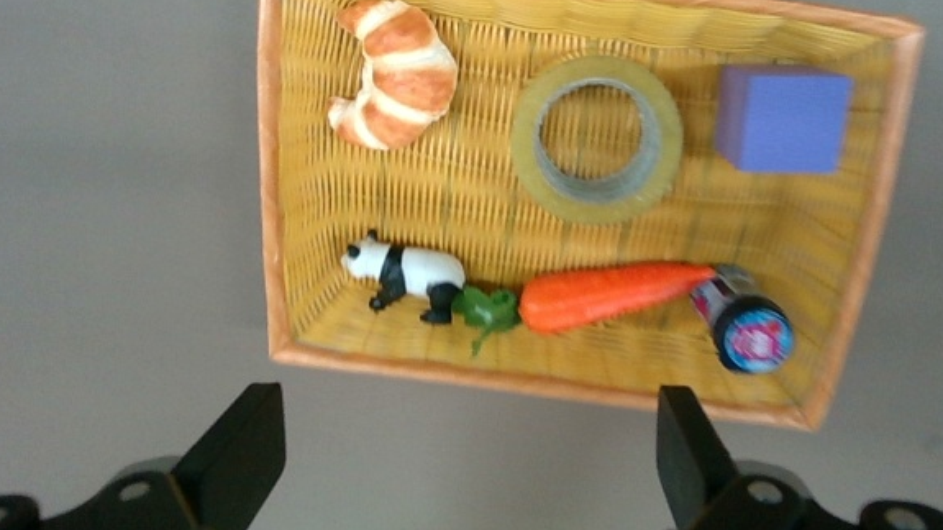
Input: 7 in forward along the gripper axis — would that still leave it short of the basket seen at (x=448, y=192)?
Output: yes
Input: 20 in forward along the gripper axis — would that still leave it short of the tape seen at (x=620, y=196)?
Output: no
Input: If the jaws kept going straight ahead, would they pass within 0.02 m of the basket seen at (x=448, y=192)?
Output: no
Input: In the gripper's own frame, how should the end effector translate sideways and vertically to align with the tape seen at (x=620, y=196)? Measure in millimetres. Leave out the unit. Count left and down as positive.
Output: [-83, -30]
